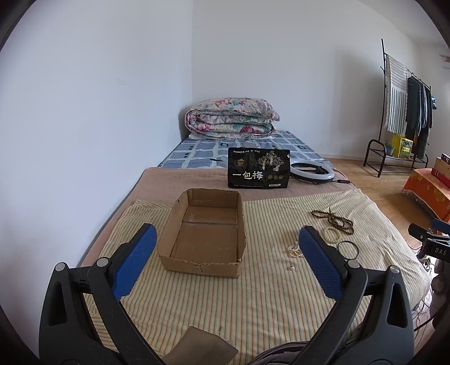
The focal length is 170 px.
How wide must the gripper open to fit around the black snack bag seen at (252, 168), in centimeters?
14.8 centimeters
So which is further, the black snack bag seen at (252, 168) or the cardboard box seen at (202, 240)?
The black snack bag
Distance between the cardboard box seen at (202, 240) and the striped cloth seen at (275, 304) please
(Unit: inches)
9.3 inches
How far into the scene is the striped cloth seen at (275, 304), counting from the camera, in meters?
0.255 meters
